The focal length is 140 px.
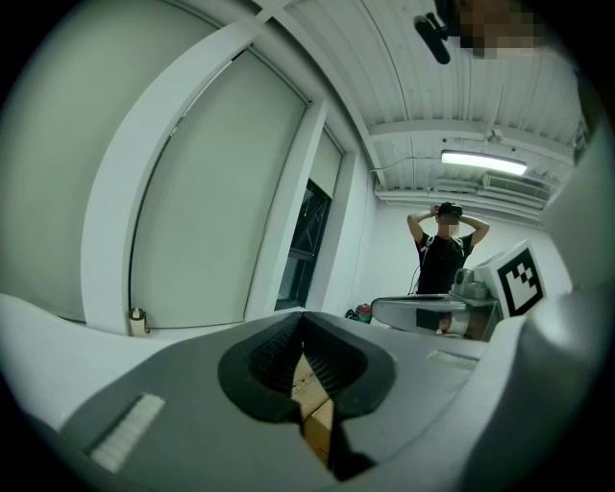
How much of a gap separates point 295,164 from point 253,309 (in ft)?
3.814

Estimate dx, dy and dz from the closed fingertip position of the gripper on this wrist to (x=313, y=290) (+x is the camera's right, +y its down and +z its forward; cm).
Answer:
(8.9, 52.4, 160.8)

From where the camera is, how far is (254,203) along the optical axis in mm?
958

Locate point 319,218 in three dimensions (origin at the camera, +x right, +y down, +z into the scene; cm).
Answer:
(17.5, -32.0, 182.3)

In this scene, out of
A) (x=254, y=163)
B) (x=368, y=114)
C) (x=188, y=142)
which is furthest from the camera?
(x=368, y=114)

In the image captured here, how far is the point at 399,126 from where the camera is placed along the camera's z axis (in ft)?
4.195

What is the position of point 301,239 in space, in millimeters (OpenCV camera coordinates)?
(-58, -50, 1843)

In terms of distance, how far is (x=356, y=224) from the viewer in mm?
2014

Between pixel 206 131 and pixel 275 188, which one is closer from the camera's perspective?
pixel 206 131

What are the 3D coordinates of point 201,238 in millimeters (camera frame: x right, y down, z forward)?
(-599, -28, 726)

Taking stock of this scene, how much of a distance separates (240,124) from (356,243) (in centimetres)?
198.5

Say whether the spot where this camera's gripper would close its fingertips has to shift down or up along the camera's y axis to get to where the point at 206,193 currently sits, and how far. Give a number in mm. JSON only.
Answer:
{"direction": "up", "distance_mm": 338}

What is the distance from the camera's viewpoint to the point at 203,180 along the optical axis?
0.674 metres

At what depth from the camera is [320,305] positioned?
64.32 inches

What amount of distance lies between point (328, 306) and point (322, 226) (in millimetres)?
1016

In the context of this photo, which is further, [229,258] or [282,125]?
[282,125]

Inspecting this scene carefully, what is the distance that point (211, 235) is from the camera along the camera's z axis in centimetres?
77.2

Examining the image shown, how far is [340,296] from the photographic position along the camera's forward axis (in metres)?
2.006

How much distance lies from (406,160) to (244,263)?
2.699 metres

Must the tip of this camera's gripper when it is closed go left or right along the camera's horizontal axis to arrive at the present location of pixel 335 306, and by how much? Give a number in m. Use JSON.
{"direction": "right", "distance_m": 0.418}

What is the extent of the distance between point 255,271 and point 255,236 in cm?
26.4

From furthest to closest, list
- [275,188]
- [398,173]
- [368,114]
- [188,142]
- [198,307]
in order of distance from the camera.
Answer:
[398,173] > [368,114] > [275,188] > [198,307] > [188,142]

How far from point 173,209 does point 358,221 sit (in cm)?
208.0

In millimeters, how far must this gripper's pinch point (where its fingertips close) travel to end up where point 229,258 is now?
923

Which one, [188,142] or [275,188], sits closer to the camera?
[188,142]

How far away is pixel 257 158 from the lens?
90.1cm

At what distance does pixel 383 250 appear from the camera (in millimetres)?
2630
